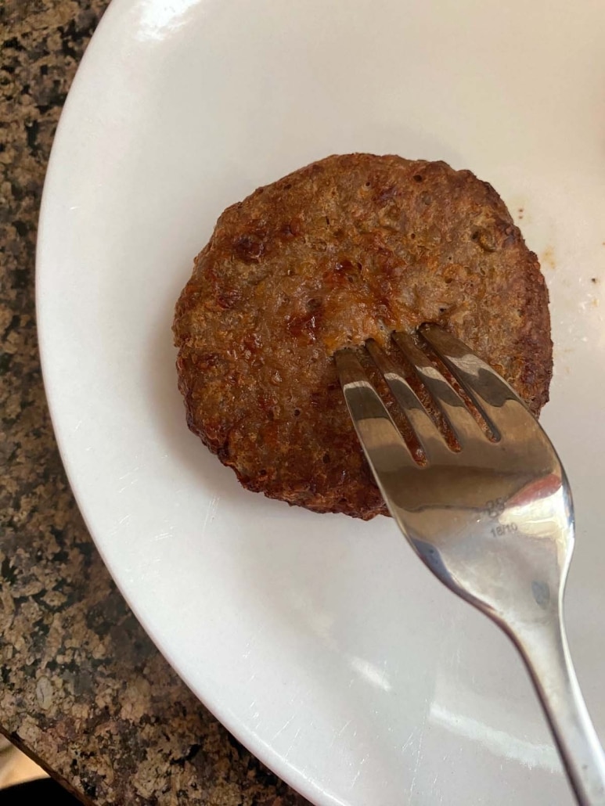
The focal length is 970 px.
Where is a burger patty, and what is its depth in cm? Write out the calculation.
Location: (338, 299)
Edge pixels: (189, 422), (502, 203)
Size in pixels = √((502 − 189)² + (422 − 203)²) = 382 px
Actual size ≈ 6.9 cm
Distance = focal length × actual size / size in pixels = 970 × 6.9 / 382 = 17.5 cm
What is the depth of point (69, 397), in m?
0.18
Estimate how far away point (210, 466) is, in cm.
18.7
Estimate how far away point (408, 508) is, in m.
0.15
